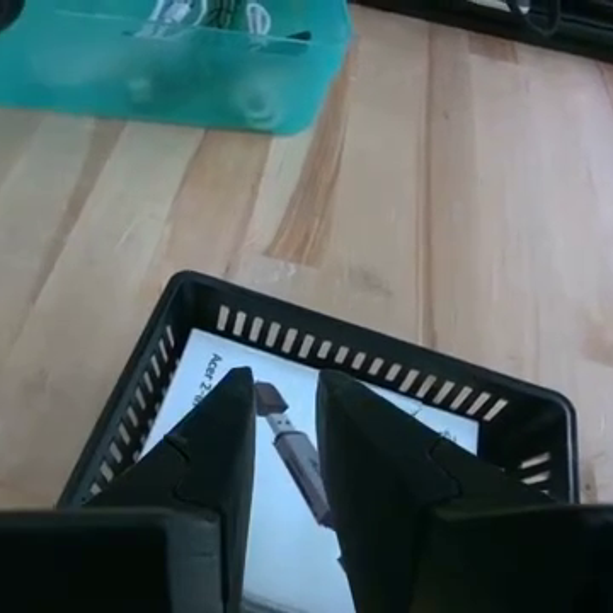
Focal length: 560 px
Q1. The black basket seen at column 523, row 414 would fall on which page of a book spread, left or right, if the image is printed mirrored?
A1. left

Q2. If the right half of the photo were blacked out, could you still see the part of the black basket seen at column 523, row 414?
A2. no

